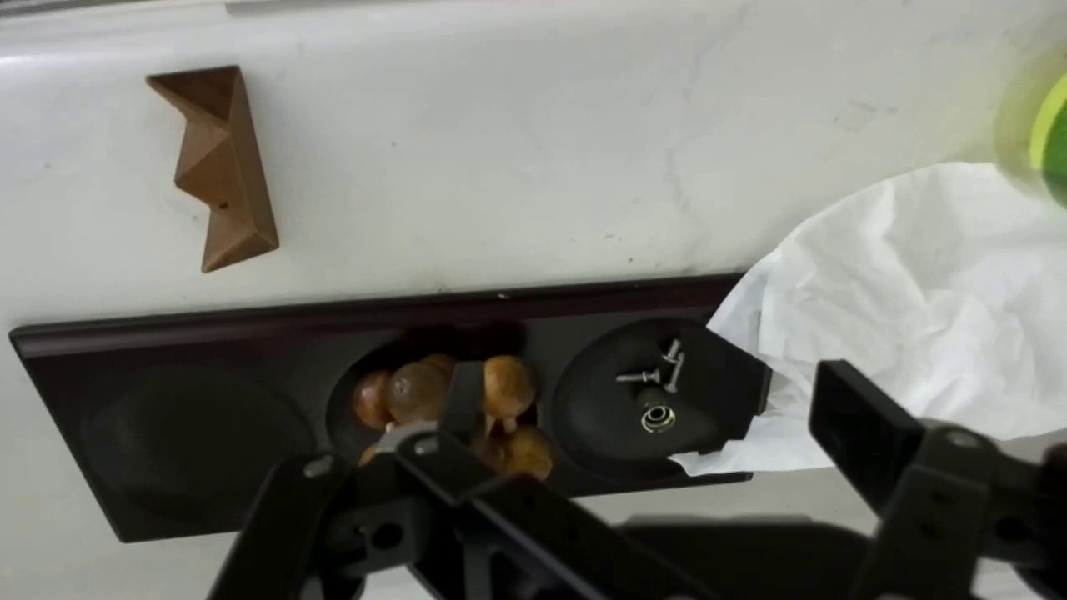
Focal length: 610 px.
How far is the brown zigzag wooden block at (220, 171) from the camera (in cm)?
19.1
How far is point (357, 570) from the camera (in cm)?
11.0
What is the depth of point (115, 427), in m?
0.247
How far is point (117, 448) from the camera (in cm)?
25.2
